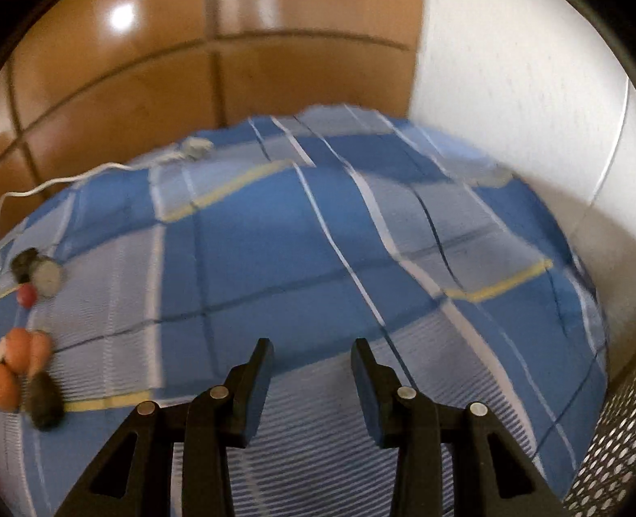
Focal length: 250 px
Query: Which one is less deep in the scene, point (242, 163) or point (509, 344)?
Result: Point (509, 344)
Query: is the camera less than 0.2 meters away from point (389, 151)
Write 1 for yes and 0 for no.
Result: 0
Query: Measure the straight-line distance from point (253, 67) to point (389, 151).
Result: Roughly 0.259 meters
